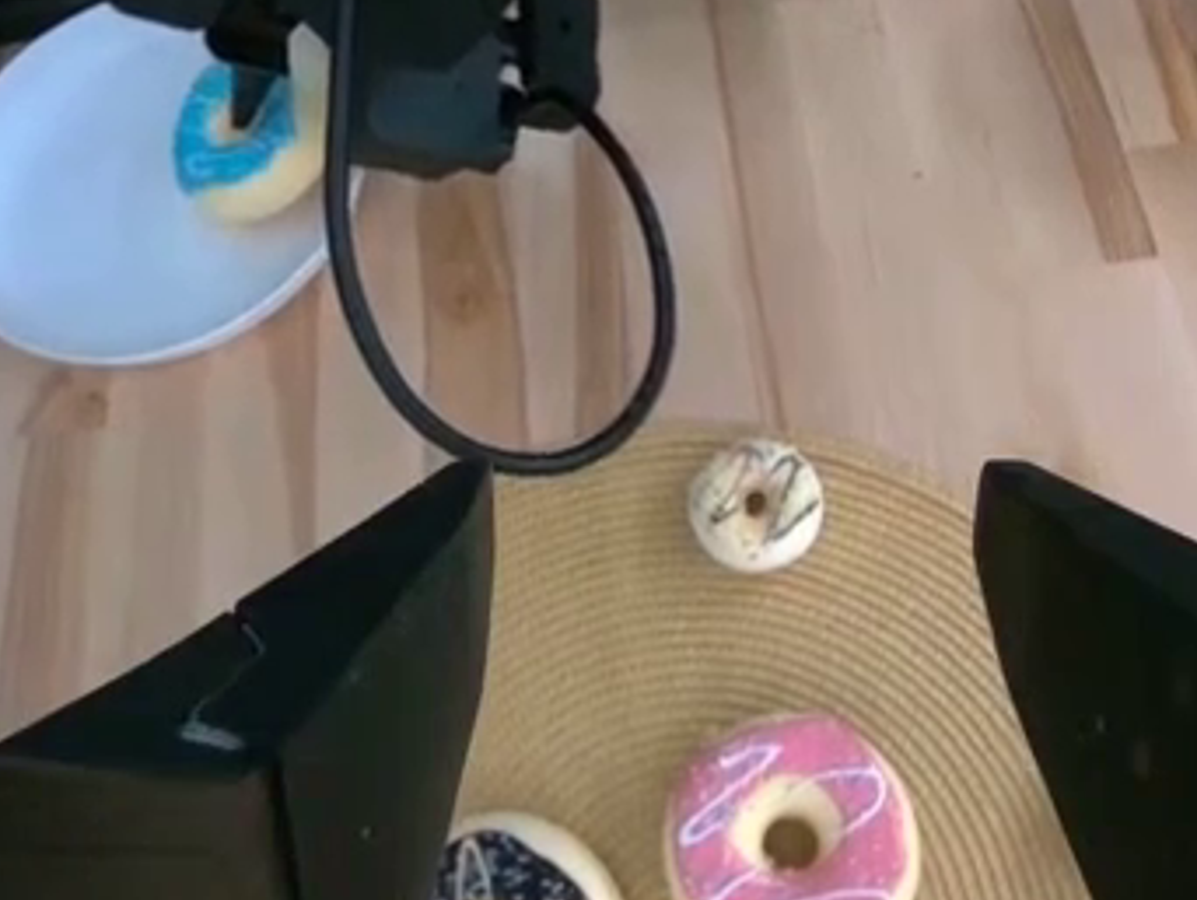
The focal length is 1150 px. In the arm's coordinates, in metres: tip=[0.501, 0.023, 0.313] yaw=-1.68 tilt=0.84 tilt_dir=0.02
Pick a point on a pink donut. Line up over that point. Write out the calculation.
Pink donut: pixel (789, 835)
Spot straight below the gripper: (810, 796)
Error right in the image ≈ -0.008 m
Error up in the image ≈ -0.011 m
Image right, in the arm's axes = (cos(yaw), sin(yaw)) = (cos(-1.68), sin(-1.68)) = (-0.109, -0.994)
Image up, in the arm's axes = (-sin(yaw), cos(yaw)) = (0.994, -0.109)
Move = error right × image right + error up × image up = -0.008 × (-0.109, -0.994) + (-0.011) × (0.994, -0.109) = (-0.010, 0.009) m
Target = tip + move = (0.501, 0.023) + (-0.010, 0.009) = (0.491, 0.032) m
Length of the move = √((-0.010)² + 0.009²) = 0.013 m
Lined up already (within 0.02 m)? 0.013 < 0.02, so yes
